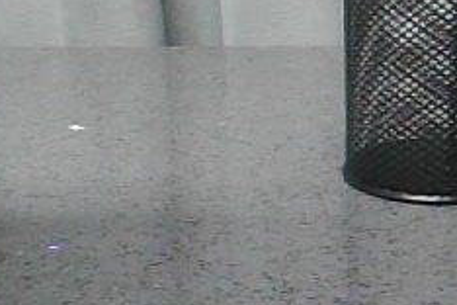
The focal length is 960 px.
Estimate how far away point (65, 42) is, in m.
0.681
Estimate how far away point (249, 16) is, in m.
0.663
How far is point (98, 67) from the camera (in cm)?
67.7
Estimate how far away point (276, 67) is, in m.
0.679
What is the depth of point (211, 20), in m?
0.702
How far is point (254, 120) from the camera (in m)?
0.691
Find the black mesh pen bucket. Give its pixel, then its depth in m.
(450, 122), 0.371 m
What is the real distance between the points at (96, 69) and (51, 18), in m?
0.063
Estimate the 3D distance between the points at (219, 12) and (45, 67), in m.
0.138
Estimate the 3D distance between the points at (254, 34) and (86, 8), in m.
0.116
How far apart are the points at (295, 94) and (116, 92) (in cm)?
12.7
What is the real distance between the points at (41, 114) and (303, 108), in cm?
20.4
